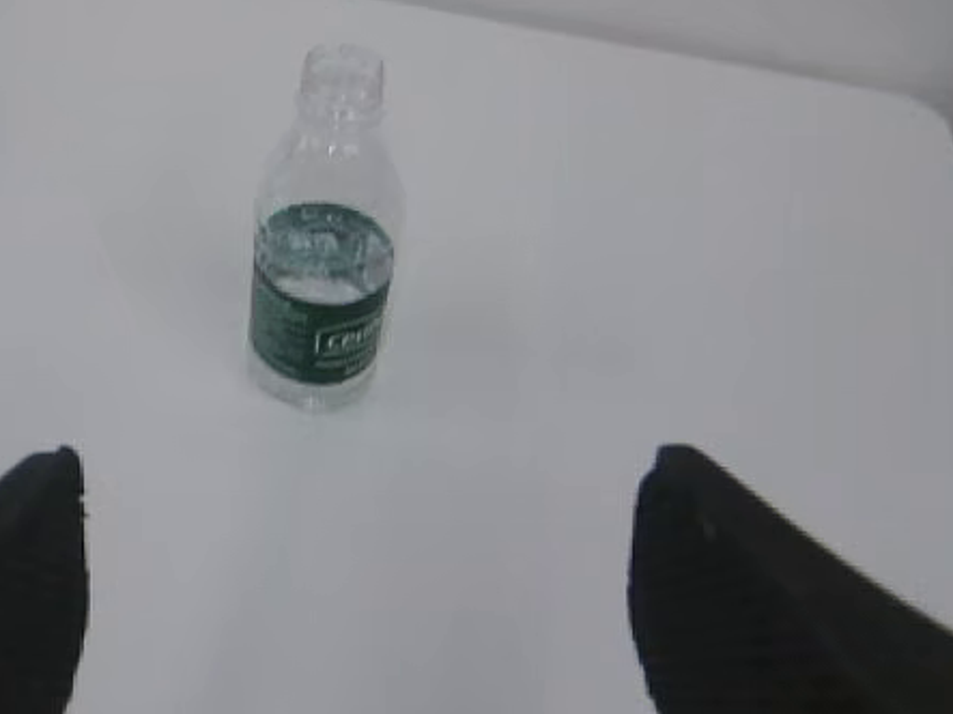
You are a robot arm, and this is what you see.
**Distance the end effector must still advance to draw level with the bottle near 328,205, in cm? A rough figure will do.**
27

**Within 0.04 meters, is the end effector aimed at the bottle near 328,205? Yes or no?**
no

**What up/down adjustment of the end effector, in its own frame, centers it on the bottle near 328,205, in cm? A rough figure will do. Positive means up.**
-7

